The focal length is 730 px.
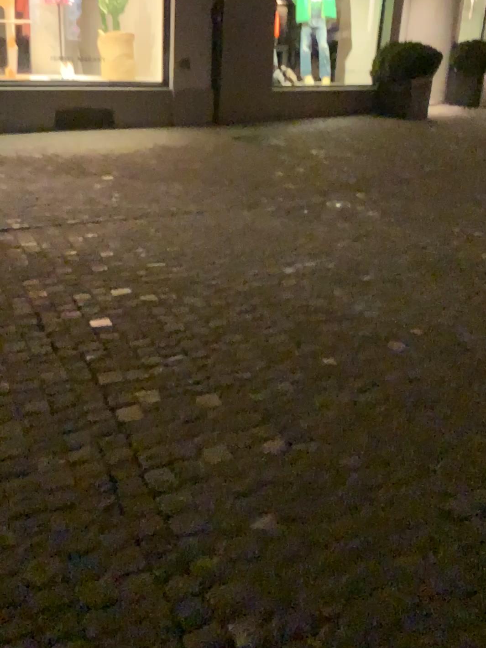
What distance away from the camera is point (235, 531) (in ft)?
6.76

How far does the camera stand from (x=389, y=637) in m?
1.75

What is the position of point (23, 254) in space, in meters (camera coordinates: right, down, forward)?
(-1.27, -0.40, 4.20)

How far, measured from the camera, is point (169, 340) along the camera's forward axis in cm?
317

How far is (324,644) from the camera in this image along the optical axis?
1.72 m

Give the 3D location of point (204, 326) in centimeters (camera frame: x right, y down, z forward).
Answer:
(-18, 1, 332)

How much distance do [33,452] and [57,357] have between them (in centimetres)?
68

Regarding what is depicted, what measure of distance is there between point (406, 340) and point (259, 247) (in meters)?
1.42

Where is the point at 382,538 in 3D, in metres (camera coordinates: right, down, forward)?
(0.39, 0.60, 2.07)

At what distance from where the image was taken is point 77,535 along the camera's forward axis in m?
2.02

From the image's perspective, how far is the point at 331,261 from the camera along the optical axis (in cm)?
427

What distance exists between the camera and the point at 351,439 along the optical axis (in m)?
2.53

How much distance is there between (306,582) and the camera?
6.22 ft

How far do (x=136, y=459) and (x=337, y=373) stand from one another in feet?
3.20

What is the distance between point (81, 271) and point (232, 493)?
2.08 m

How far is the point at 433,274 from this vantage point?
4.15m
